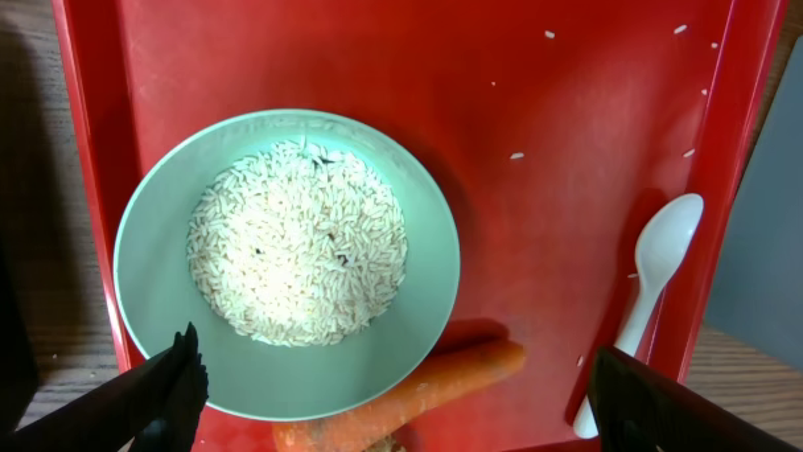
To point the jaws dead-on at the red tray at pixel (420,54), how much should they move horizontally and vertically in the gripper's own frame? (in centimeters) 1.1 right / 5.3 up
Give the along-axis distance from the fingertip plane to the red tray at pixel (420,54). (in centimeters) 12.5
